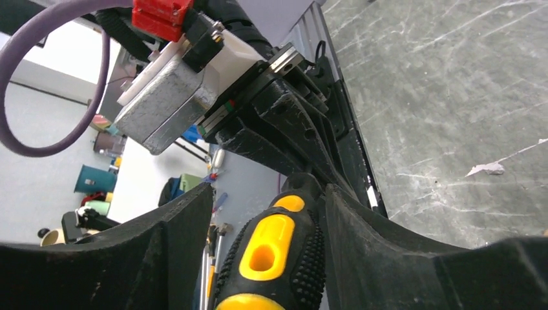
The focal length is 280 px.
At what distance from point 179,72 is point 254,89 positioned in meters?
0.060

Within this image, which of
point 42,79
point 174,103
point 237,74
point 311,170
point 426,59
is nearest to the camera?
point 174,103

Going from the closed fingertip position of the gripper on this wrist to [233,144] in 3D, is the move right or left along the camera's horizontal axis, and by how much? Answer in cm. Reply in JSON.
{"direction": "left", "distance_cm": 2.2}

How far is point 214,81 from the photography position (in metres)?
0.130

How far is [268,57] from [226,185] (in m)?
0.635

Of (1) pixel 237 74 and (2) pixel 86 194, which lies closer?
(1) pixel 237 74

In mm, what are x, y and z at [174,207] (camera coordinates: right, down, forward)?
(-39, 20, 105)

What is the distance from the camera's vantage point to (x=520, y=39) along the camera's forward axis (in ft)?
0.946

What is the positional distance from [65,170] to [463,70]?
151.09 inches

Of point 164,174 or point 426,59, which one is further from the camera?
point 164,174

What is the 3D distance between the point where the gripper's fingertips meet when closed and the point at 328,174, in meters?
0.069

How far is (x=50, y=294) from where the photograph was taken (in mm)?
49

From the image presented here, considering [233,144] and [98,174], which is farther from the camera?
[98,174]

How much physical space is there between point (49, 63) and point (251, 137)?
412.6cm

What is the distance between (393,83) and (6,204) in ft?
12.654

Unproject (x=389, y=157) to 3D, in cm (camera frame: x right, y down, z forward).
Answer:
(14.9, 0.5, 37.9)

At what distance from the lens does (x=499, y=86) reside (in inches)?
11.45

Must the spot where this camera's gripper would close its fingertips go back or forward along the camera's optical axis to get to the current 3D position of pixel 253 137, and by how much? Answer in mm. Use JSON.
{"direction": "forward", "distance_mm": 24}

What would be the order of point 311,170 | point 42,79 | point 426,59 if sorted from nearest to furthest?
1. point 311,170
2. point 426,59
3. point 42,79

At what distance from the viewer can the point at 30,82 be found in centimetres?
330.6

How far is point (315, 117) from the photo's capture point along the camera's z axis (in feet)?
0.683

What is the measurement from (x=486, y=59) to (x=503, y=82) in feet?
0.123

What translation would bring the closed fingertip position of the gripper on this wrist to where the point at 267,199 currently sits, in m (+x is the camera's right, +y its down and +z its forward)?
(-0.018, 0.079, 0.446)

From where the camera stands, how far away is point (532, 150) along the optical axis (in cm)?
25.4

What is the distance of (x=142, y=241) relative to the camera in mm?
75

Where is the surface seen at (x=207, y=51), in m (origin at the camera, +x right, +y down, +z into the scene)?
(-0.029, -0.041, 0.112)

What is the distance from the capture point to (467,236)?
0.277 m
